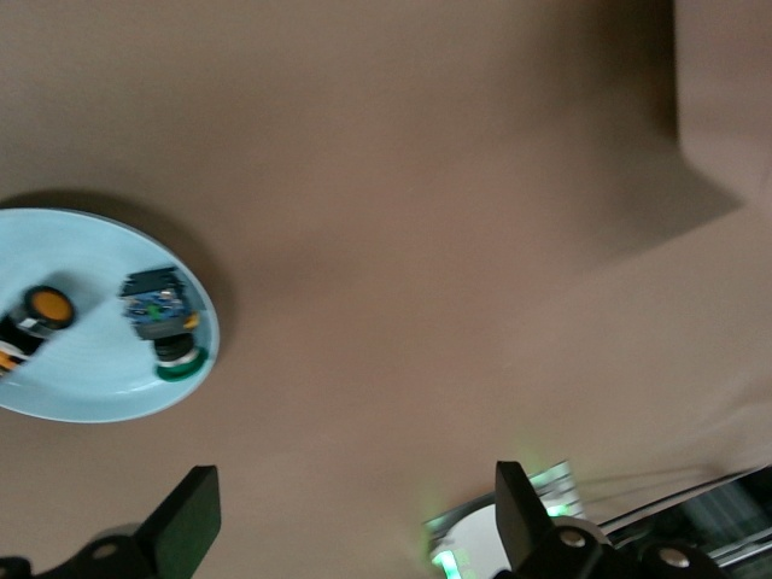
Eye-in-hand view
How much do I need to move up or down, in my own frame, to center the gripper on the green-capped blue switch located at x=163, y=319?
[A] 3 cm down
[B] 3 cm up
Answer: [B]
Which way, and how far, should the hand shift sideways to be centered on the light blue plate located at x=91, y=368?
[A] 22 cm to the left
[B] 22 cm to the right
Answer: [A]
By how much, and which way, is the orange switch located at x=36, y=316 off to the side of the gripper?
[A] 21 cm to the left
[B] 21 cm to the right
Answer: [A]
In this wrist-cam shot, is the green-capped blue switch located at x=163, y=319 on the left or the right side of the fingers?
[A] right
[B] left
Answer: [B]
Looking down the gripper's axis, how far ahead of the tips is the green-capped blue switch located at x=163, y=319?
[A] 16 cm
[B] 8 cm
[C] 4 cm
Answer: [A]
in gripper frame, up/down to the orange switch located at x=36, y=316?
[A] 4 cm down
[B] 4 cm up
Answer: [B]
